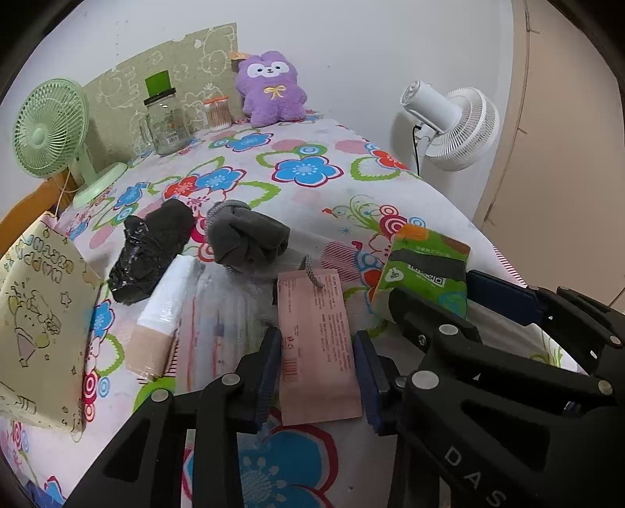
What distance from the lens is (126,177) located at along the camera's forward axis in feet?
1.175

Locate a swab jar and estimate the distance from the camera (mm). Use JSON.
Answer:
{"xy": [216, 113], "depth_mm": 417}

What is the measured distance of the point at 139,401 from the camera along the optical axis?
10.6 centimetres

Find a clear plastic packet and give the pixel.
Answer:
(218, 324)

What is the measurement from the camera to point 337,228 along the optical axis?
0.193 meters

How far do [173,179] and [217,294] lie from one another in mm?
270

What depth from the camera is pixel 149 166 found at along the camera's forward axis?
1.207 ft

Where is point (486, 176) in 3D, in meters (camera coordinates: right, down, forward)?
(0.846, -0.480, 0.894)

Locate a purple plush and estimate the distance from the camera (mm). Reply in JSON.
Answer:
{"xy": [271, 93], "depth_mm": 381}

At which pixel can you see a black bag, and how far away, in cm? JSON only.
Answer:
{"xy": [148, 250], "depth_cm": 15.4}

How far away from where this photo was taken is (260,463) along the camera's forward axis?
0.291 feet

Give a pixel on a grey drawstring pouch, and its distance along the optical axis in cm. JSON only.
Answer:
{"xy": [246, 242], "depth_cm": 14.2}

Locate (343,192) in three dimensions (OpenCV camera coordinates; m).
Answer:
(0.028, -0.081, 0.229)

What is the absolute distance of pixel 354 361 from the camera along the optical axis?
115mm

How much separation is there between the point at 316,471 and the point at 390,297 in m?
0.096

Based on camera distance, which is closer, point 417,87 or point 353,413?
point 353,413

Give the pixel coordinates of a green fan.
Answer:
[50,129]

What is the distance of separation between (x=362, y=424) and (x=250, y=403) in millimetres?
64

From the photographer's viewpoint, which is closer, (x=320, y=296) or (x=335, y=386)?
(x=335, y=386)

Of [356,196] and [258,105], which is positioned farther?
[258,105]

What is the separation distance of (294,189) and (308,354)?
0.176 metres

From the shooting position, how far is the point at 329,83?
0.501 meters

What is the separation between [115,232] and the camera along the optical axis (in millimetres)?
226
